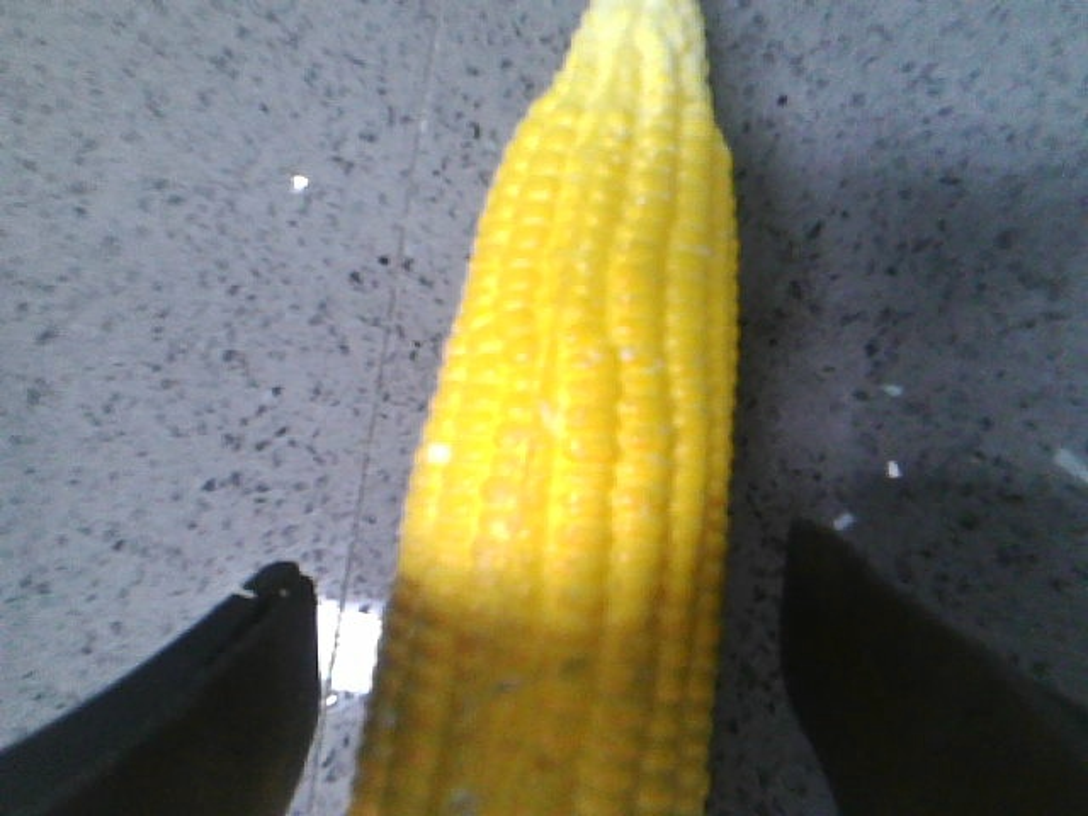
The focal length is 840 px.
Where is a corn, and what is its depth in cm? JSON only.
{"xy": [549, 662], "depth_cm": 10.5}
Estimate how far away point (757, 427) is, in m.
0.15
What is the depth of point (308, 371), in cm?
16.8
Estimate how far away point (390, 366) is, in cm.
16.5
